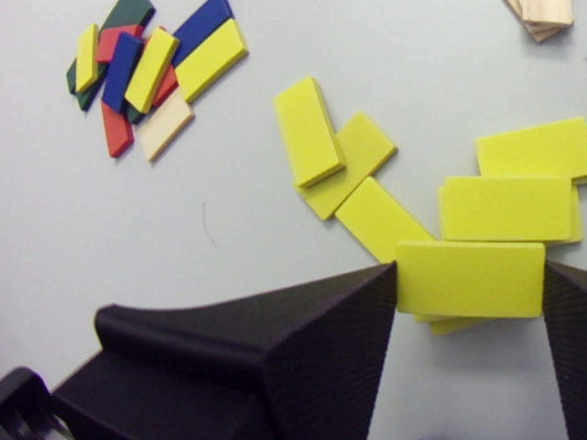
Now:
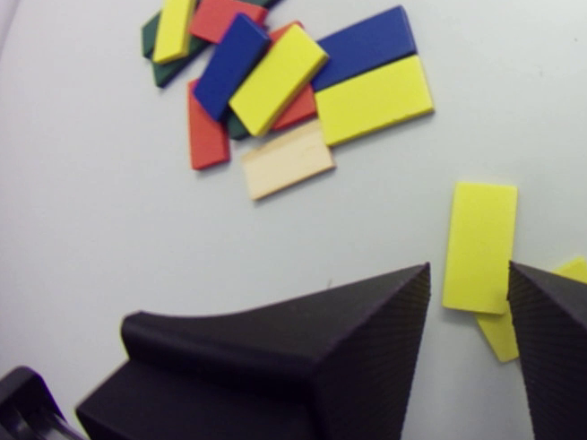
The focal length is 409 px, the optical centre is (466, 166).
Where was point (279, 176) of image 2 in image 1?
[161, 136]
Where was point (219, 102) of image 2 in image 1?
[118, 99]
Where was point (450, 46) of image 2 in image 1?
[254, 5]
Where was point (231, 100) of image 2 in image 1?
[125, 94]
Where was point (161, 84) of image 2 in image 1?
[85, 108]
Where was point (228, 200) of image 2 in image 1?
[136, 170]
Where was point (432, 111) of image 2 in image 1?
[246, 52]
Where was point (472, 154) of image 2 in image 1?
[276, 71]
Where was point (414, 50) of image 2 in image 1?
[230, 15]
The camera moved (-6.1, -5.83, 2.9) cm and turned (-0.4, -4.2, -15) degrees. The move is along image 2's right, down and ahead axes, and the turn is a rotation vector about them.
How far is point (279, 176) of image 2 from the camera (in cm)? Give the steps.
In image 1: (161, 136)
Lens distortion: too large to triangulate
Estimated depth ≈ 14.5 cm
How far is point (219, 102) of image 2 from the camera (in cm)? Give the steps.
In image 1: (118, 99)
Lens distortion: too large to triangulate
Estimated depth ≈ 14.2 cm
